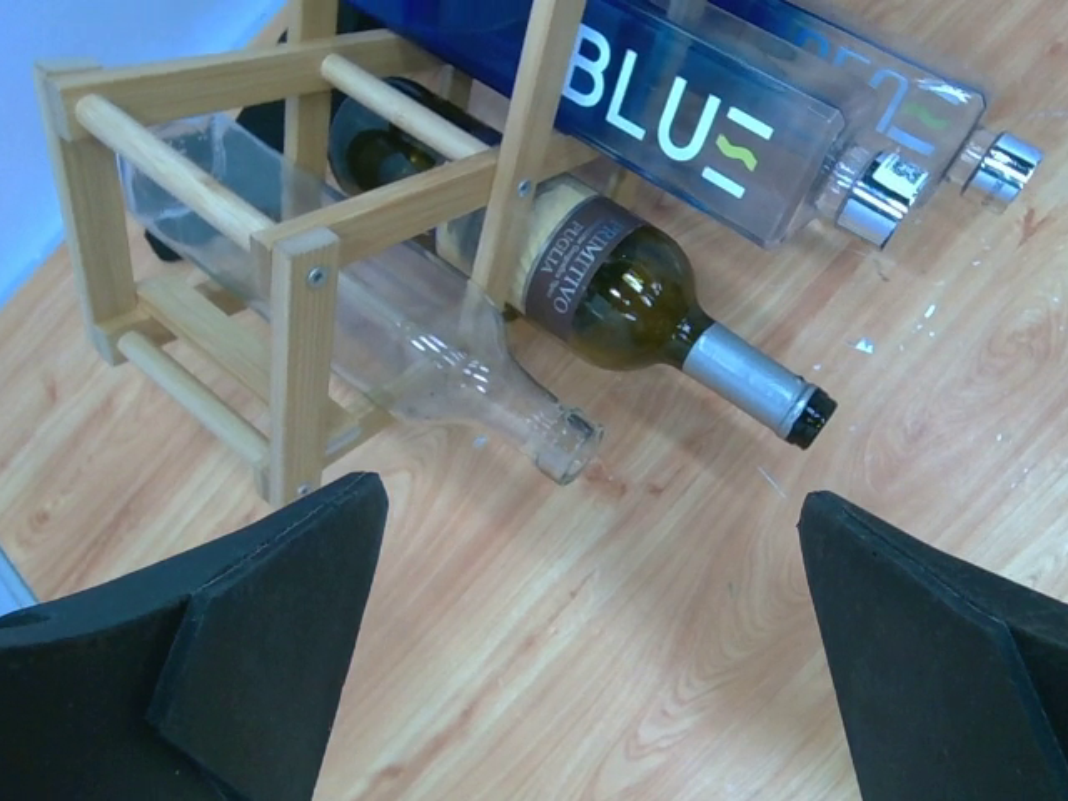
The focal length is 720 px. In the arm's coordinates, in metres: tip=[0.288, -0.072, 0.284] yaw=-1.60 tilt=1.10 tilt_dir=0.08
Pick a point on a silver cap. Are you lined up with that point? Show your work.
Silver cap: at (883, 196)
Going straight down, the gripper lands at: (695, 543)
Offset right in the picture ≈ 0.083 m
Offset up in the picture ≈ 0.121 m
Picture right, in the arm's axes = (cos(yaw), sin(yaw)) = (cos(-1.60), sin(-1.60)) = (-0.029, -1.000)
Picture up, in the arm's axes = (-sin(yaw), cos(yaw)) = (1.000, -0.029)
Move = offset right * picture right + offset up * picture up = 0.083 * (-0.029, -1.000) + 0.121 * (1.000, -0.029) = (0.119, -0.087) m
New position = tip + move = (0.288, -0.072) + (0.119, -0.087) = (0.407, -0.159) m
Distance to move = sqrt(0.119^2 + (-0.087)^2) = 0.147 m
Lined up (within 0.02 m)? 0.147 >= 0.02, so no
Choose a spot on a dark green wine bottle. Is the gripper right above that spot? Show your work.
Dark green wine bottle: at (603, 276)
Going straight down, the gripper lands at: (695, 543)
Offset right in the picture ≈ -0.031 m
Offset up in the picture ≈ 0.116 m
Picture right, in the arm's axes = (cos(yaw), sin(yaw)) = (cos(-1.60), sin(-1.60)) = (-0.029, -1.000)
Picture up, in the arm's axes = (-sin(yaw), cos(yaw)) = (1.000, -0.029)
Move = offset right * picture right + offset up * picture up = -0.031 * (-0.029, -1.000) + 0.116 * (1.000, -0.029) = (0.117, 0.028) m
New position = tip + move = (0.288, -0.072) + (0.117, 0.028) = (0.405, -0.044) m
Distance to move = sqrt(0.117^2 + 0.028^2) = 0.120 m
Lined up (within 0.02 m)? 0.120 >= 0.02, so no
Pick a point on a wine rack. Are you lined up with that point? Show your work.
Wine rack: at (100, 104)
Going straight down, the gripper lands at: (695, 543)
Offset right in the picture ≈ -0.179 m
Offset up in the picture ≈ 0.136 m
Picture right, in the arm's axes = (cos(yaw), sin(yaw)) = (cos(-1.60), sin(-1.60)) = (-0.029, -1.000)
Picture up, in the arm's axes = (-sin(yaw), cos(yaw)) = (1.000, -0.029)
Move = offset right * picture right + offset up * picture up = -0.179 * (-0.029, -1.000) + 0.136 * (1.000, -0.029) = (0.141, 0.175) m
New position = tip + move = (0.288, -0.072) + (0.141, 0.175) = (0.429, 0.103) m
Distance to move = sqrt(0.141^2 + 0.175^2) = 0.225 m
Lined up (within 0.02 m)? 0.225 >= 0.02, so no
